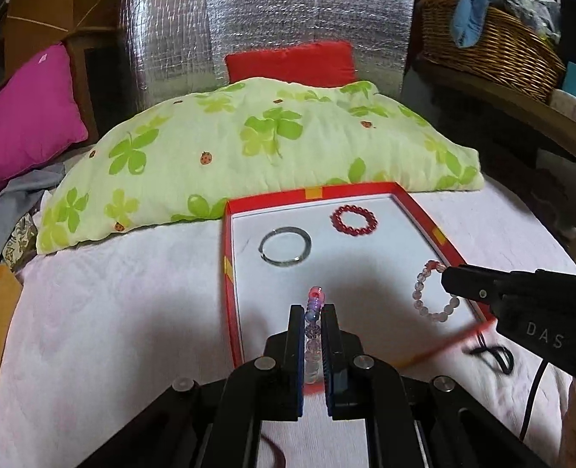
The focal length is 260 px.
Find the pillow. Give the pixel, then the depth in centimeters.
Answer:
(245, 144), 36.3 centimeters

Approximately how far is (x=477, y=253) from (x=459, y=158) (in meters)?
0.210

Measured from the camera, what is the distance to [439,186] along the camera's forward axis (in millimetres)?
420

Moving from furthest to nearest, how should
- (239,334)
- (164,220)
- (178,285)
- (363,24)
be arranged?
(363,24) → (164,220) → (178,285) → (239,334)

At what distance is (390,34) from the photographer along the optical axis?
66.9 cm

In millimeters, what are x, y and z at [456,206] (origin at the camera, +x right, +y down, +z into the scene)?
(305, -54, 405)

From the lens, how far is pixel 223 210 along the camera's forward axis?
1.213ft

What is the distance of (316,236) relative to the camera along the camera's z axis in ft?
1.095

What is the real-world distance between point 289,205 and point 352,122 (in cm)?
17.3

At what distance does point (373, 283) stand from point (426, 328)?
0.078 meters

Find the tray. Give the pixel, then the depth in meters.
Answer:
[234,250], 0.322 meters

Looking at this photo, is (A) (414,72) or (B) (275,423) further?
(A) (414,72)

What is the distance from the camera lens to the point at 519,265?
0.952ft

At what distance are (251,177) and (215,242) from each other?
103mm

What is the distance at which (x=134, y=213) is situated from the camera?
0.341 meters

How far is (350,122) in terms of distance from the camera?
1.278 feet

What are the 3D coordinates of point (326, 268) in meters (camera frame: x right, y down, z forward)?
(0.044, 0.040, 0.293)

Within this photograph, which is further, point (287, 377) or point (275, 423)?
point (275, 423)

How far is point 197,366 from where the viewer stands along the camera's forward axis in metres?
0.213
